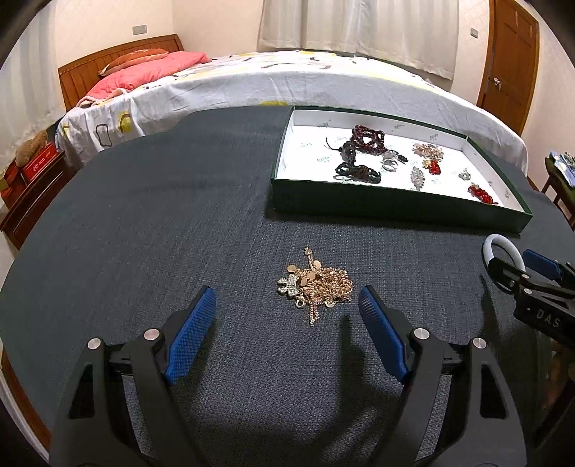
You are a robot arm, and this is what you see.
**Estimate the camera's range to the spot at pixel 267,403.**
9.4 centimetres

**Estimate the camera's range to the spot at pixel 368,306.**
9.8 centimetres

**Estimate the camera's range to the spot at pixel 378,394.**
9.4 centimetres

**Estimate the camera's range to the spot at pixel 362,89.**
42.4 centimetres

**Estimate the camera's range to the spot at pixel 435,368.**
5.0 centimetres

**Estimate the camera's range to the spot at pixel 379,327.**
8.3 centimetres

